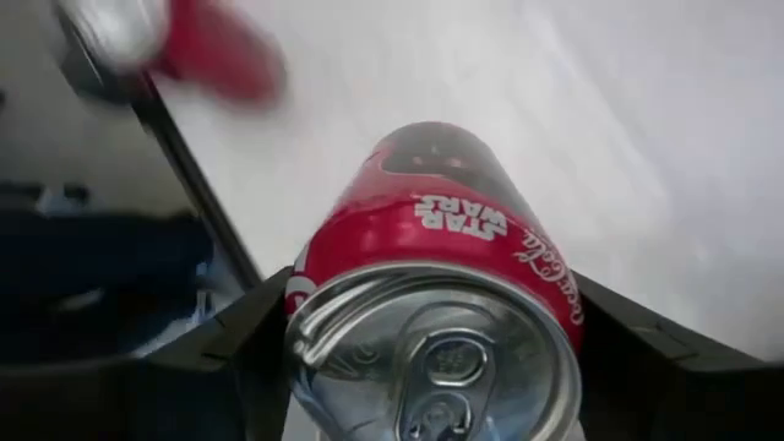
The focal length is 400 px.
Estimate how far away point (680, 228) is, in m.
0.27
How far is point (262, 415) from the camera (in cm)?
7.6
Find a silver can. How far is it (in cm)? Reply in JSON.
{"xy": [431, 353], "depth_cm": 7.1}
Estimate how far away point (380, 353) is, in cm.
7.3
